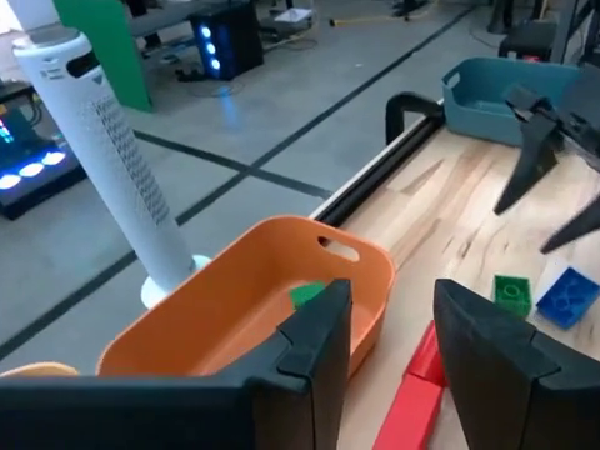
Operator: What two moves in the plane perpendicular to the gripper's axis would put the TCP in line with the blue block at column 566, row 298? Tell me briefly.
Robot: It's 17.6 centimeters to the right and 12.7 centimeters down.
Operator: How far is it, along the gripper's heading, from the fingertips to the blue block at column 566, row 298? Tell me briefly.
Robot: It's 22.3 centimeters.
